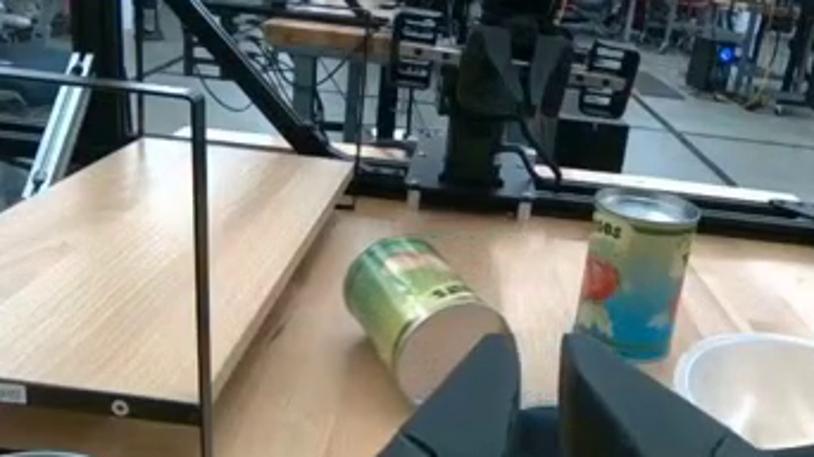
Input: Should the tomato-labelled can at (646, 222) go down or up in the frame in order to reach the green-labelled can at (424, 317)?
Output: Down.
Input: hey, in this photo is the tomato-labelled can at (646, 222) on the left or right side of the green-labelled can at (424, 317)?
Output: Right.
